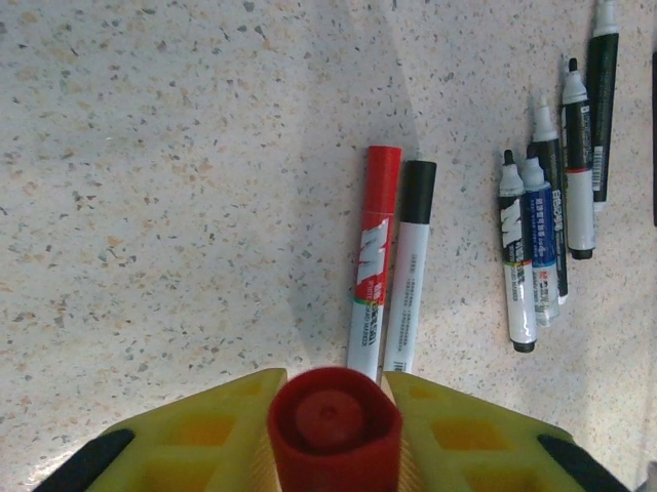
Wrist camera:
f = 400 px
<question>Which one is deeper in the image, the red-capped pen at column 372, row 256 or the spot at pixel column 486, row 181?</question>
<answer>spot at pixel column 486, row 181</answer>
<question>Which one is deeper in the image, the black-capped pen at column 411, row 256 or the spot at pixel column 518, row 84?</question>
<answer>spot at pixel column 518, row 84</answer>
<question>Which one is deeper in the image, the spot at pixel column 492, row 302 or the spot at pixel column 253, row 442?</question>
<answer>spot at pixel column 492, row 302</answer>
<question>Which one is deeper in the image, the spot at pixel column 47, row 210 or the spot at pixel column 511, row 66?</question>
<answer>spot at pixel column 511, row 66</answer>
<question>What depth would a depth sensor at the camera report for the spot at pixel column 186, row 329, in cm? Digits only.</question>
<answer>16.7</answer>
